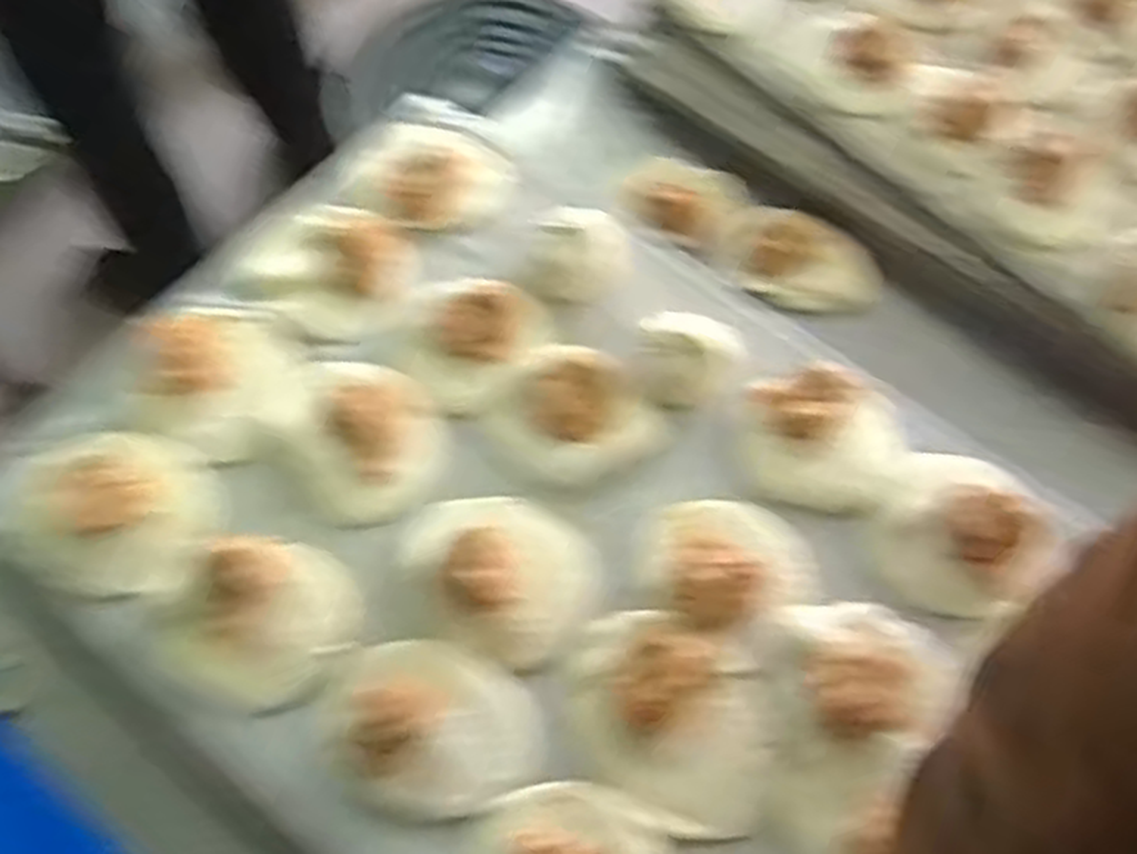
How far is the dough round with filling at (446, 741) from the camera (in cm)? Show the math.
Edges: (319, 729), (545, 729)
Real span ≈ 11.3 cm
Span in the image = 545 − 319 = 226 px
Focal length ≈ 1040 px
Depth = focal length × real span / span in the image = 1040 × 11.3 / 226 = 52.0 cm
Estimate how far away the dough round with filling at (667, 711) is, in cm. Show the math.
Edges: (672, 613), (672, 835)
Real span ≈ 11.4 cm
Span in the image = 835 − 613 = 222 px
Depth = focal length × real span / span in the image = 1040 × 11.4 / 222 = 53.4 cm
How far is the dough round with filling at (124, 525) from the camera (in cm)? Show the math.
Edges: (4, 511), (224, 511)
Real span ≈ 12.0 cm
Span in the image = 224 − 4 = 220 px
Depth = focal length × real span / span in the image = 1040 × 12.0 / 220 = 56.7 cm
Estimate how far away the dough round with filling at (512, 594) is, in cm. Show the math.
Edges: (400, 575), (602, 575)
Real span ≈ 10.9 cm
Span in the image = 602 − 400 = 202 px
Depth = focal length × real span / span in the image = 1040 × 10.9 / 202 = 56.1 cm
